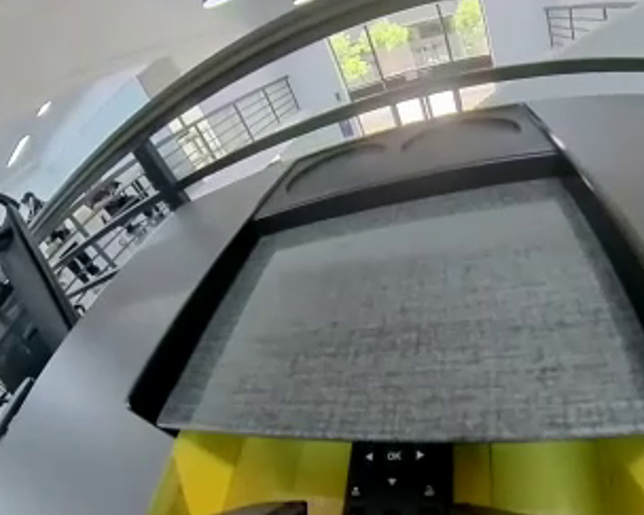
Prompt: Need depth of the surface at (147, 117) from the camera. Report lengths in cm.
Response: Roughly 82.5 cm.

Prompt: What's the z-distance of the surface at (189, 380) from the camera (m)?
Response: About 0.138 m from the camera.

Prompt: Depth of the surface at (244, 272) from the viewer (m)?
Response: The surface at (244, 272) sits about 0.196 m away.

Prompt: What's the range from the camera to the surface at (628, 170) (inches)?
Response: The depth is 9.2 in.

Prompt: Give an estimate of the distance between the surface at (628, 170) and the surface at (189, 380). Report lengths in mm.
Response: Straight line: 389 mm.

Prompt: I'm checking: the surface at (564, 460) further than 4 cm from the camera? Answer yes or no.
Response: yes

